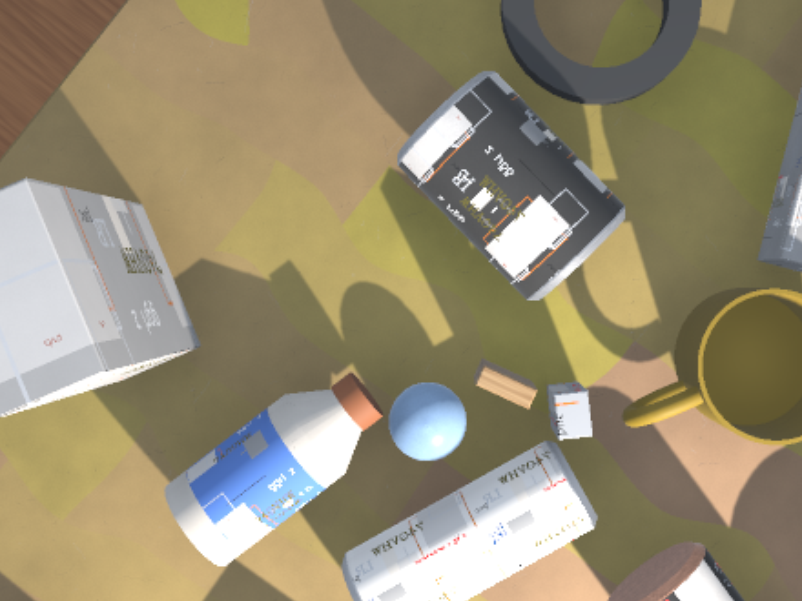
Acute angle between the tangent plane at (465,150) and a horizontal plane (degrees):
11
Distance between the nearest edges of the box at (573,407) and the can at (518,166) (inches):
2
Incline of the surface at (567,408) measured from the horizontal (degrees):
0
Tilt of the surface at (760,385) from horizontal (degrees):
0
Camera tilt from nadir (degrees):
3
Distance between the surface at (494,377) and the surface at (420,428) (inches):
2
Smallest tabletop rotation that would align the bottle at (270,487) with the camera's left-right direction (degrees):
37
